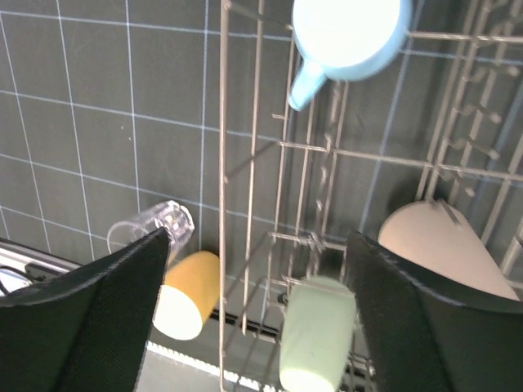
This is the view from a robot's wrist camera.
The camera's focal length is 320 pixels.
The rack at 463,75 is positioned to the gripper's right.
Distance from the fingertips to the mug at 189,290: 267 millimetres.
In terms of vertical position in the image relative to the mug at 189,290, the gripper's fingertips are further up.
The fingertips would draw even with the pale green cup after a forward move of 11 millimetres.
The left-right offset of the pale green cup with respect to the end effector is 55 millimetres to the right.
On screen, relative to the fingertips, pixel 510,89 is higher.
